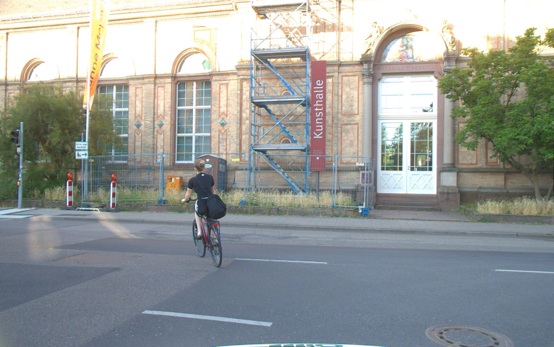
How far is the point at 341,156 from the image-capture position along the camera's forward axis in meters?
21.8

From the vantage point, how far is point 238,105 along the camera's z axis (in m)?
22.9

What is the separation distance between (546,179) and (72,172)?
21456mm

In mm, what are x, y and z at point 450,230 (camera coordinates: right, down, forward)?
(5226, 1752, 14428)

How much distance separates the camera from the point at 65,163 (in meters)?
22.7

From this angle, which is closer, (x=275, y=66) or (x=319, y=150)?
(x=319, y=150)

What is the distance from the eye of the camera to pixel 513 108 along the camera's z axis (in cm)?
1762

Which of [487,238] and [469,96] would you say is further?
[469,96]

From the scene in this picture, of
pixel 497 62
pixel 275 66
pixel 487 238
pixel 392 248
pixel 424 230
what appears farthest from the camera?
pixel 275 66

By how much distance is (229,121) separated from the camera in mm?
23980

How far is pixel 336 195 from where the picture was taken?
17749mm

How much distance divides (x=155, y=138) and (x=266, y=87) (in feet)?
22.6

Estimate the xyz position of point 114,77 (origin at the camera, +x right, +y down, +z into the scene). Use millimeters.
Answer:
(-9373, -4958, 26189)

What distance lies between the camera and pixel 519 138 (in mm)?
16347

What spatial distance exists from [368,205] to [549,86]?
26.3 ft

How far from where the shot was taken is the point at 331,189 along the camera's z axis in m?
21.6

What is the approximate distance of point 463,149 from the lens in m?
20.7

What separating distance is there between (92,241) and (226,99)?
14.2 metres

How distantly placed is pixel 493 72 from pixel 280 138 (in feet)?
32.2

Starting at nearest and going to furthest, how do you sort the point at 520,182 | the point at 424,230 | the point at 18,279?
the point at 18,279 < the point at 424,230 < the point at 520,182

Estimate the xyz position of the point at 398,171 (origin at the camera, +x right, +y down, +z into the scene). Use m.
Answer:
(5.39, 0.03, 21.60)

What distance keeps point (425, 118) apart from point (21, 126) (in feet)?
58.9

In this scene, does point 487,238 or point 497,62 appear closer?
point 487,238
